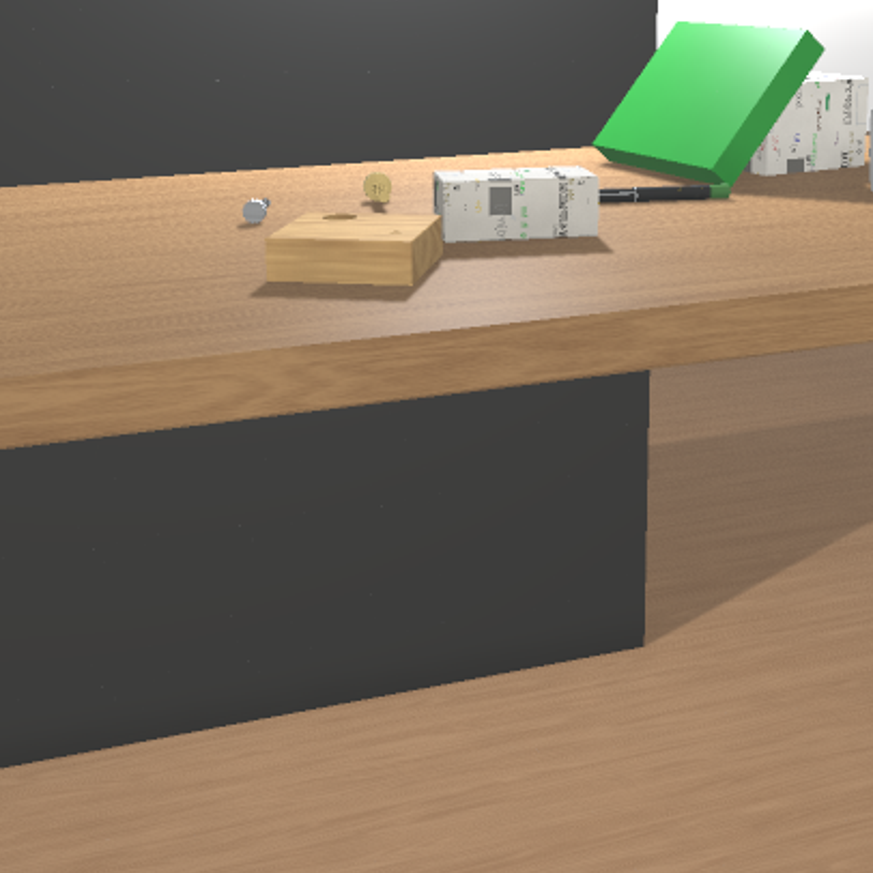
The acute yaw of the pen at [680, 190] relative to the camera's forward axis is 84 degrees.
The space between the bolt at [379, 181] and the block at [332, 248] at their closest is 12.5 cm.
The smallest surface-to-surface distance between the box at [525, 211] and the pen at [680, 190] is 6.1 cm.
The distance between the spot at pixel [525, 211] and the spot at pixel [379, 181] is 16.4 cm.
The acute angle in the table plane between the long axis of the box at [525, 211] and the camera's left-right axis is 8 degrees.
